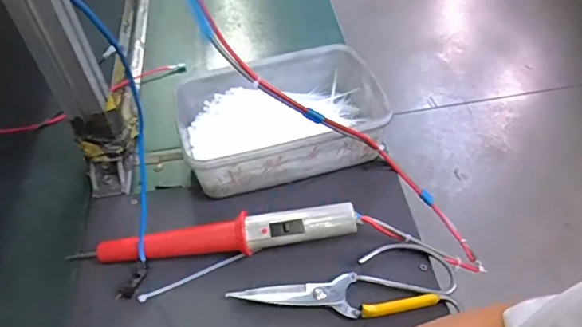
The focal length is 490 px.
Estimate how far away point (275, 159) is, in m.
0.535
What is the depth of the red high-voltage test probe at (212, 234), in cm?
48.2
